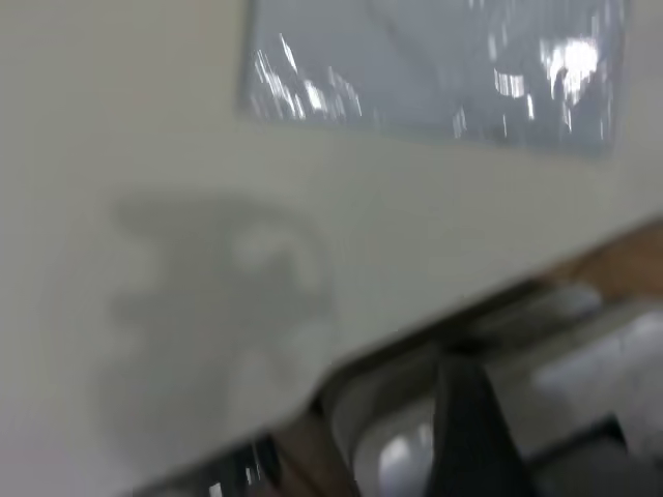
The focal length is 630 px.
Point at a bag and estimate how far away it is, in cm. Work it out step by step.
Position in the image: (435, 71)
Edge pixels: (244, 41), (619, 78)
Span in pixels = √((619 − 244)² + (78 − 41)²) = 377 px
Actual span ≈ 32.9 cm
Depth = focal length × actual span / span in pixels = 630 × 32.9 / 377 = 55.0 cm
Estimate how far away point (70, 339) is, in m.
0.471
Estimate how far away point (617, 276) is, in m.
1.604
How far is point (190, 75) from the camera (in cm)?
47.7
